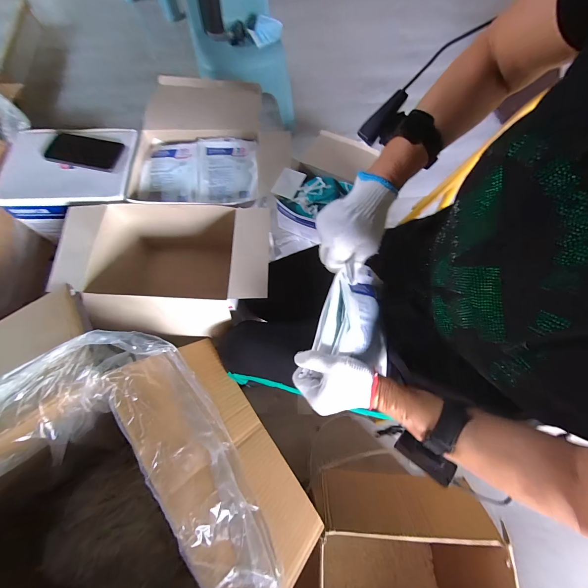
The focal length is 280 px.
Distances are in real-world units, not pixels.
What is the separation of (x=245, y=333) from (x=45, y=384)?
30.4 centimetres

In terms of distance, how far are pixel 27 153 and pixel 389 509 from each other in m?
1.084

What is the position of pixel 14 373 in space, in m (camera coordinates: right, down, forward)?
(-0.415, 0.119, 0.410)

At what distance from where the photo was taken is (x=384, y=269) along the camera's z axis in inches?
18.78

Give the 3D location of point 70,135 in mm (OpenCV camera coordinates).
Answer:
(-496, -351, 612)

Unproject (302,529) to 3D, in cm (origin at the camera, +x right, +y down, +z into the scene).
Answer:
(1.4, 37.7, 44.2)

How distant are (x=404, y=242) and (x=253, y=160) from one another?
1.277 ft

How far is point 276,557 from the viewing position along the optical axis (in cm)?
39.2

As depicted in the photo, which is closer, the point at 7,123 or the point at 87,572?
the point at 7,123

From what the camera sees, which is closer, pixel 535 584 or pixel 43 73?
pixel 535 584

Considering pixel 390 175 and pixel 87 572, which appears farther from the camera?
pixel 87 572

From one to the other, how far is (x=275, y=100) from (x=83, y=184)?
1038mm

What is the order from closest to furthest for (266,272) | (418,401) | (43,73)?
(418,401)
(266,272)
(43,73)

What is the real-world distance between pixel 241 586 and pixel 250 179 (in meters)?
0.670

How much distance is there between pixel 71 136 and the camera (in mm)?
613

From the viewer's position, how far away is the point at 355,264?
0.391m

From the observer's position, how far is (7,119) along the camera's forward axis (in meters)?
0.614

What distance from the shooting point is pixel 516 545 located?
853 mm

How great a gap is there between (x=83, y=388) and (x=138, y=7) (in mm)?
2329

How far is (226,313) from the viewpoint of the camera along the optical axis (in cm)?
53.2

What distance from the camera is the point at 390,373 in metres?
0.443

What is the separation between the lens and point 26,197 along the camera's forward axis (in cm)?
56.6

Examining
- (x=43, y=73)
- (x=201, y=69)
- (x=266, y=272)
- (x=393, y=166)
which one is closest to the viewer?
(x=393, y=166)
